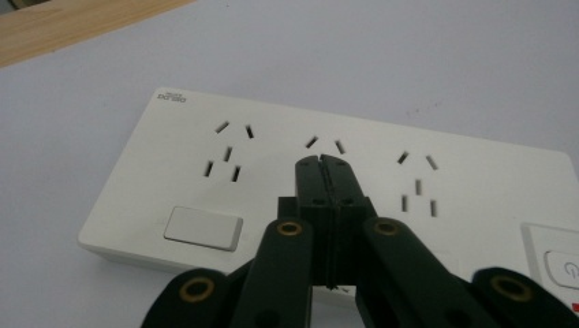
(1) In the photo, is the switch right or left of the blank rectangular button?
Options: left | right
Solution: right
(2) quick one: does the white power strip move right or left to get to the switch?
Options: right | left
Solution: right
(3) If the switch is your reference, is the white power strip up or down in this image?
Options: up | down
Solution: up
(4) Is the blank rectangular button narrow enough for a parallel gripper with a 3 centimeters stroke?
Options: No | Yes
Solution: Yes
